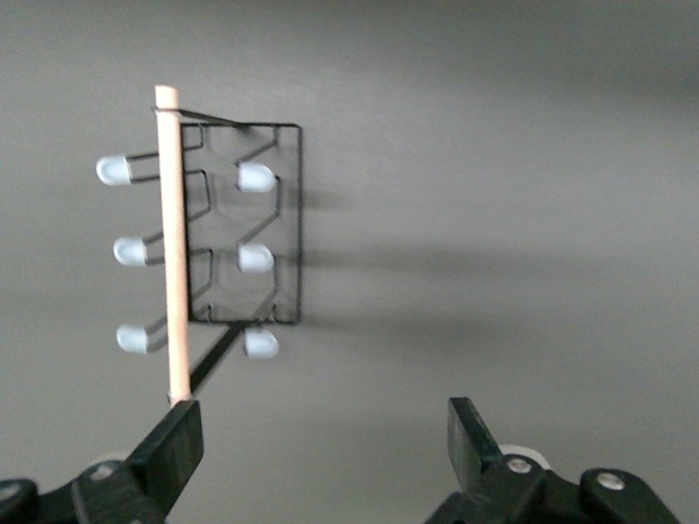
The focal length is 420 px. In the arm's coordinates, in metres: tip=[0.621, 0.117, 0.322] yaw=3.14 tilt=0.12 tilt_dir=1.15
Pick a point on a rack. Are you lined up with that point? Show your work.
Rack: at (285, 218)
Going straight down, the gripper lands at: (357, 264)
Gap right in the image ≈ -0.079 m
Gap up in the image ≈ 0.053 m
Image right, in the arm's axes = (cos(yaw), sin(yaw)) = (cos(3.14), sin(3.14)) = (-1.000, 0.002)
Image up, in the arm's axes = (-sin(yaw), cos(yaw)) = (-0.002, -1.000)
Move = gap right × image right + gap up × image up = -0.079 × (-1.000, 0.002) + 0.053 × (-0.002, -1.000) = (0.079, -0.053) m
Goal = tip + move = (0.621, 0.117) + (0.079, -0.053) = (0.700, 0.064) m
Length of the move = √(0.079² + (-0.053)²) = 0.095 m
Lined up (within 0.02 m)? 0.095 ≥ 0.02, so no
